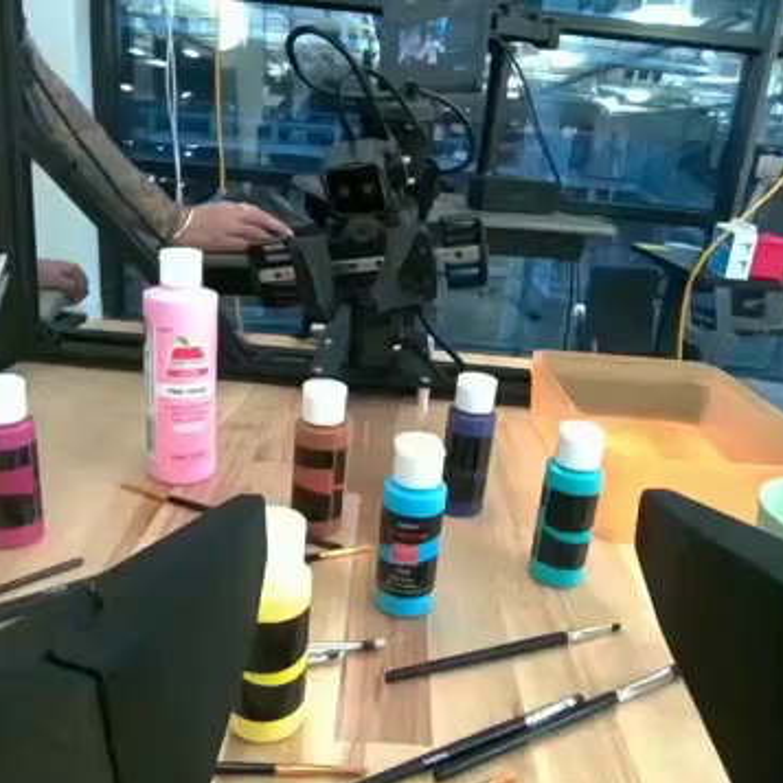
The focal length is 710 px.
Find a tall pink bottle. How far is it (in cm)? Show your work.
Pixel: (180, 303)
Edge pixels: (180, 248), (180, 483)
Apparent span = 483 - 248 = 235 px
Actual span ≈ 16.4 cm
Depth = focal length · actual span / apparent span = 710 · 16.4 / 235 = 49.5 cm
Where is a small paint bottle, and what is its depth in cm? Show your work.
Pixel: (415, 490)
Edge pixels: (399, 616), (424, 433)
Apparent span = √((424 - 399)² + (616 - 433)²) = 185 px
Actual span ≈ 10.3 cm
Depth = focal length · actual span / apparent span = 710 · 10.3 / 185 = 39.5 cm
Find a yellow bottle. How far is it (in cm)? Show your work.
Pixel: (268, 713)
Edge pixels: (263, 741), (301, 516)
Apparent span = √((301 - 263)² + (741 - 516)²) = 228 px
Actual span ≈ 9.7 cm
Depth = focal length · actual span / apparent span = 710 · 9.7 / 228 = 30.2 cm
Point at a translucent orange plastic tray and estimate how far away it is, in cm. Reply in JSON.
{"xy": [702, 439], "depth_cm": 68.7}
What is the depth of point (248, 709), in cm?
29.7
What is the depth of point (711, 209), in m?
3.558
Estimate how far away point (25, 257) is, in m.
0.695
